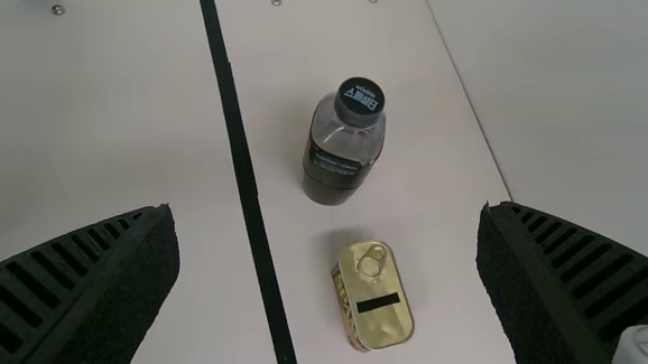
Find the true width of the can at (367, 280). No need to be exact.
Around 6 cm across.

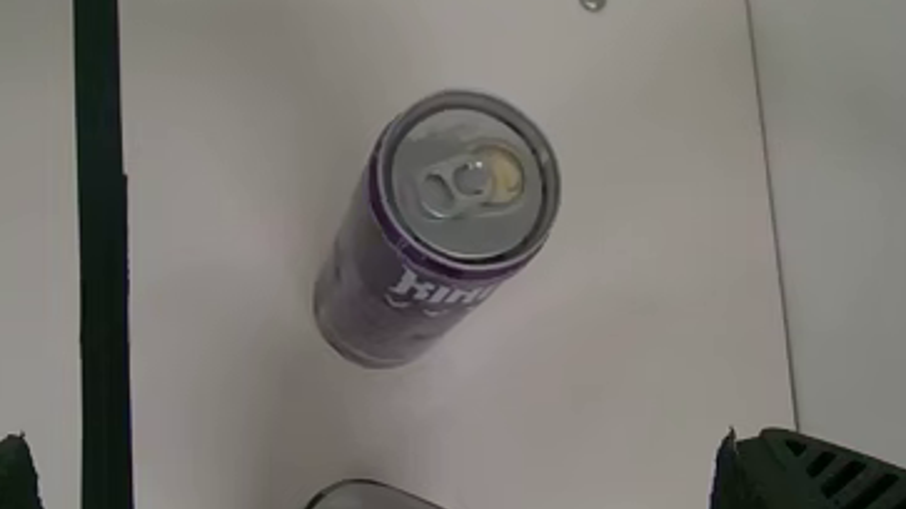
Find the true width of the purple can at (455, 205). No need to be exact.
Around 5 cm across.

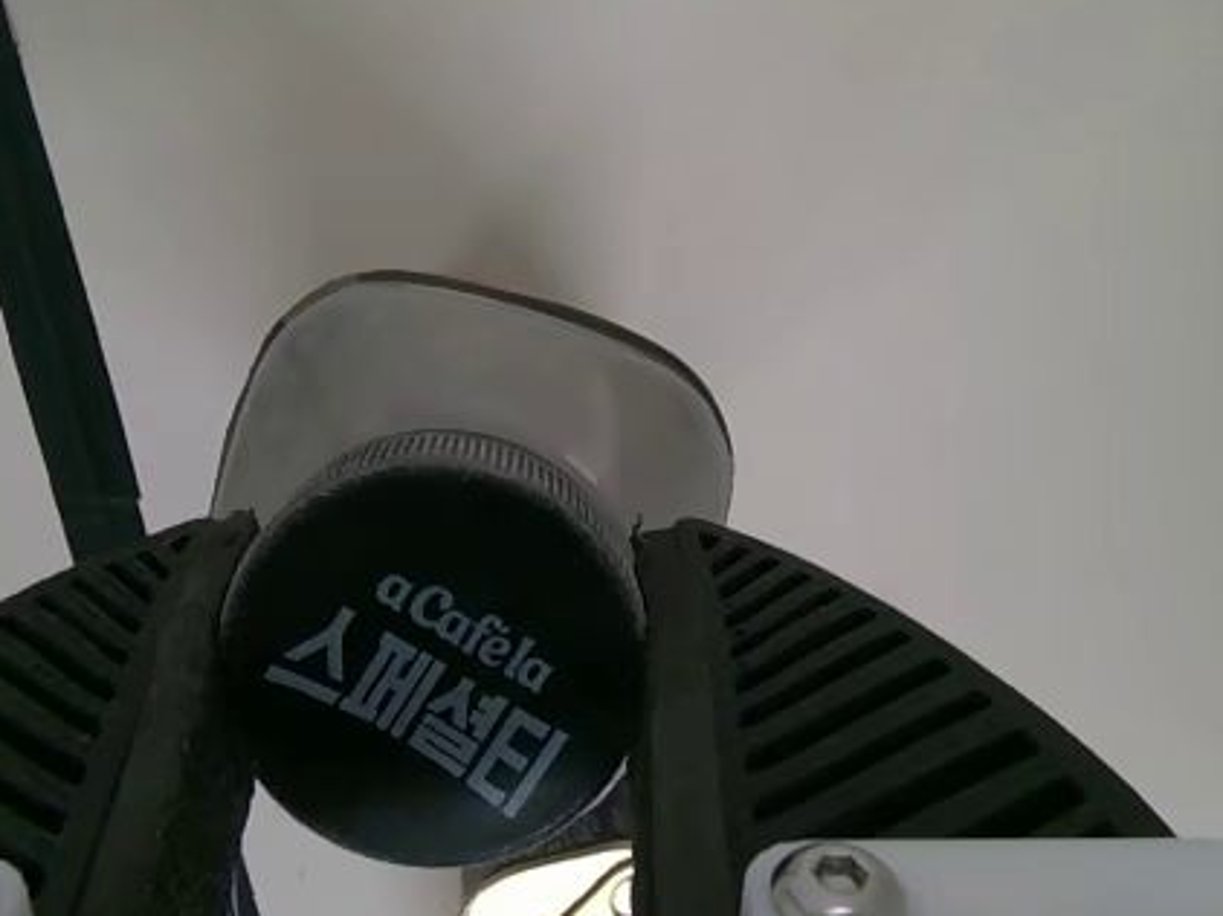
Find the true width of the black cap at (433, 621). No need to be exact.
Around 4 cm across.

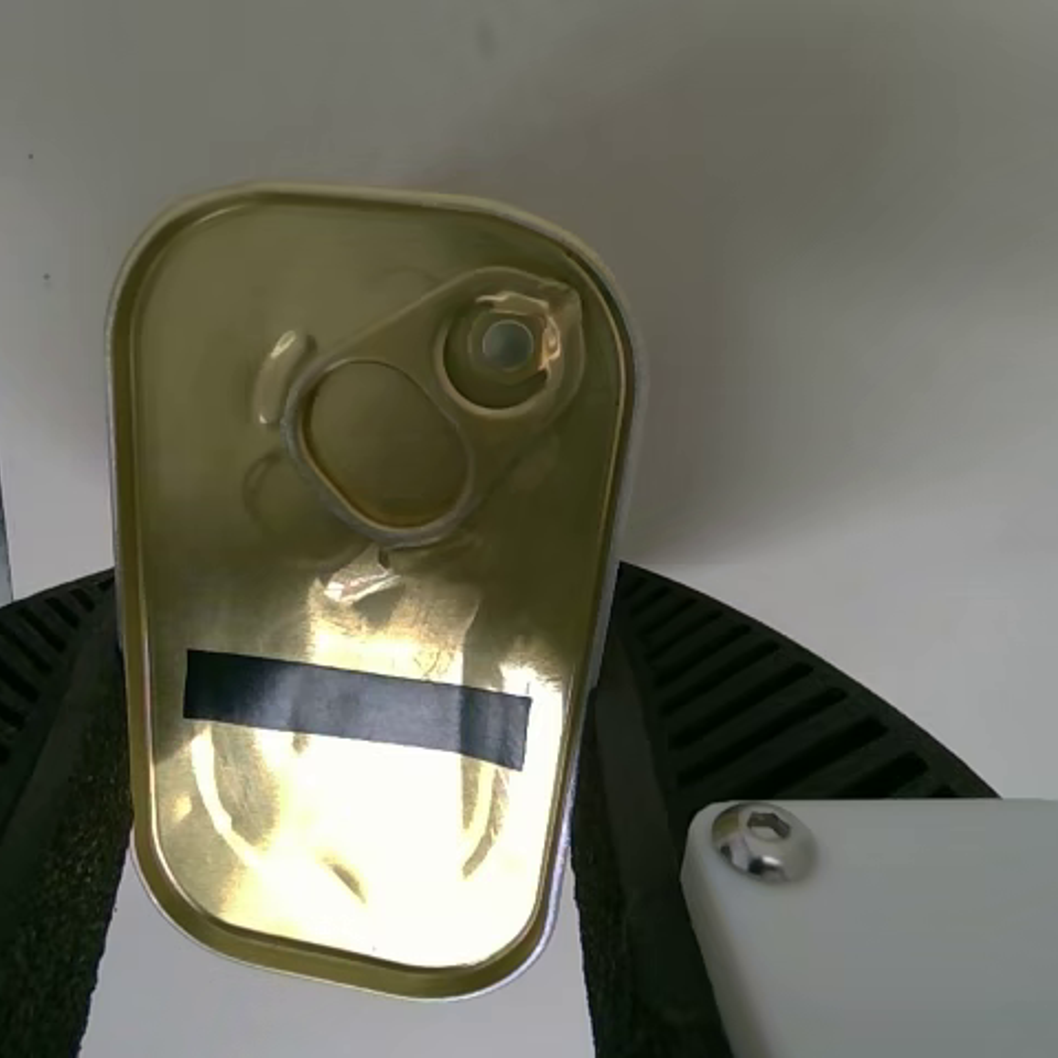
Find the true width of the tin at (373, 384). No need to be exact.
Around 6 cm across.

